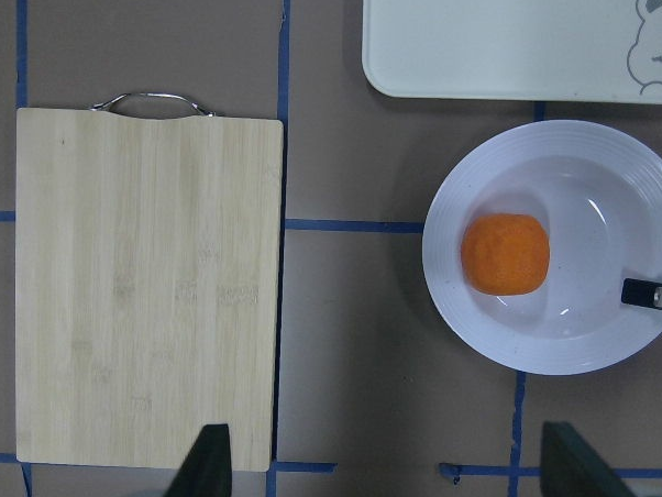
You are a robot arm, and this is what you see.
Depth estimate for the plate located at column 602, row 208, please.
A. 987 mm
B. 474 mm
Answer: B
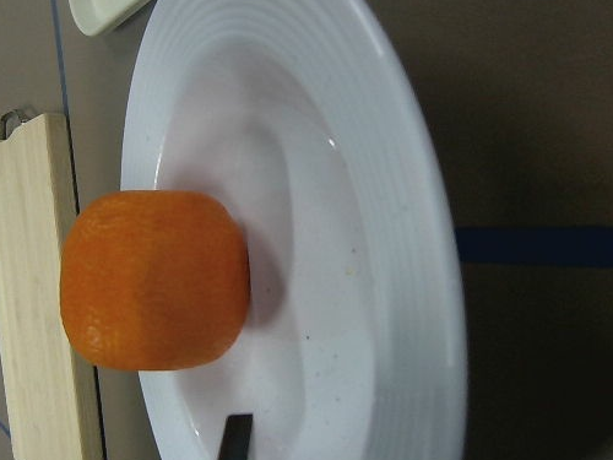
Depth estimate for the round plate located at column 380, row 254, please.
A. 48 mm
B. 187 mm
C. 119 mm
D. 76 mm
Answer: C
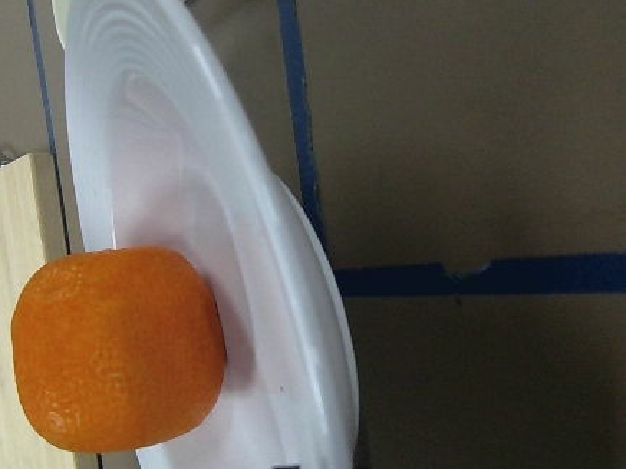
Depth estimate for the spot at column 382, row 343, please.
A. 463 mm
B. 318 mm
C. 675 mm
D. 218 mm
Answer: D
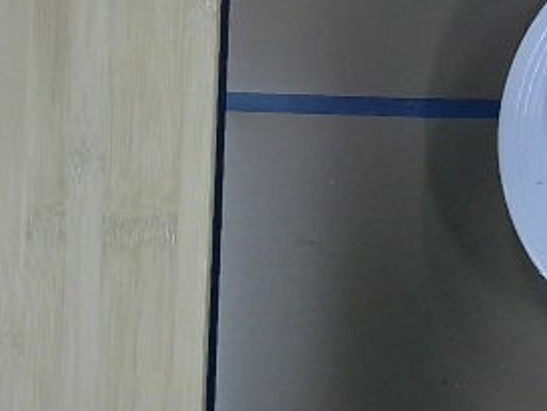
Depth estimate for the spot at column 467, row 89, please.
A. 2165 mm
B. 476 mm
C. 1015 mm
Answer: B
